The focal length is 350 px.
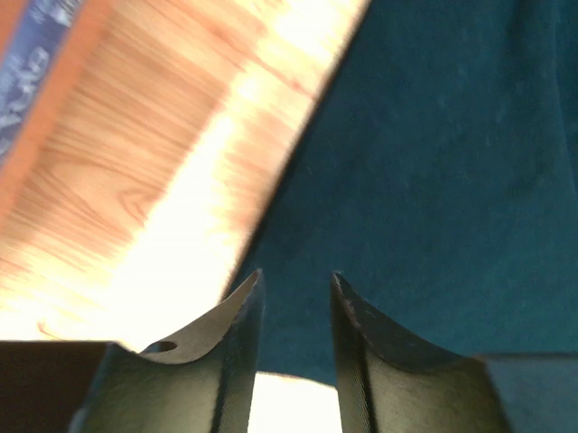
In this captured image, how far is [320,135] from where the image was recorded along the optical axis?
16.2cm

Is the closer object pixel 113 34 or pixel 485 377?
pixel 485 377

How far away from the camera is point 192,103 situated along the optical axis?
0.486 feet

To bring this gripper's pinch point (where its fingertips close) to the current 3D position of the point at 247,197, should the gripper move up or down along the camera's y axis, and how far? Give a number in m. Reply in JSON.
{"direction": "up", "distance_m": 0.031}

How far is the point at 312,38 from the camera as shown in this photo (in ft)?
0.482

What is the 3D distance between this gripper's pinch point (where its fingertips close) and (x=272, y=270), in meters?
0.035

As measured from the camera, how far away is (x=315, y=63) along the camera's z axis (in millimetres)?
151

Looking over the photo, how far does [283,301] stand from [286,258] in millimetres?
26

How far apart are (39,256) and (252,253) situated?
0.321 ft

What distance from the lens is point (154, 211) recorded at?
0.162 meters

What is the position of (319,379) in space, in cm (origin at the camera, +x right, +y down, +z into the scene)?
(1.5, 9.8, 21.4)

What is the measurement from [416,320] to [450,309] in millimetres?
22

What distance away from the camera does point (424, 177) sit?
0.177 metres

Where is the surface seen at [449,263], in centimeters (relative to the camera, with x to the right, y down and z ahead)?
(8.7, 2.5, 19.8)

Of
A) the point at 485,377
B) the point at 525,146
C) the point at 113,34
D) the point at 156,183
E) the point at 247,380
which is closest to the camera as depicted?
the point at 485,377

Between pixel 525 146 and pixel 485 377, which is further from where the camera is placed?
pixel 525 146

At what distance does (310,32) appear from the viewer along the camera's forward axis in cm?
14.6

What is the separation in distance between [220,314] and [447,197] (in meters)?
0.141

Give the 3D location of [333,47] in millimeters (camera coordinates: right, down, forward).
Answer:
(16, -73, 149)

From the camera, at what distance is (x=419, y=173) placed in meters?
0.176

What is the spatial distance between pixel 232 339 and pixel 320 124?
0.362 feet

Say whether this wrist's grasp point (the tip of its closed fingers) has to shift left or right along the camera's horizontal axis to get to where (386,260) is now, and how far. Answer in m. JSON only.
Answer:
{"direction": "right", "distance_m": 0.051}

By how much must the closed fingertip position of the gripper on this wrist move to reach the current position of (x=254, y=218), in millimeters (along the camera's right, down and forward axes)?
(-19, -21, 22)

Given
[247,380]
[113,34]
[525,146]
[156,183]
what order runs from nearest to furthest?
[247,380]
[113,34]
[156,183]
[525,146]

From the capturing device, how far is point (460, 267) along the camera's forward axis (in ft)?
0.657

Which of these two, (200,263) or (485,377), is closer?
(485,377)
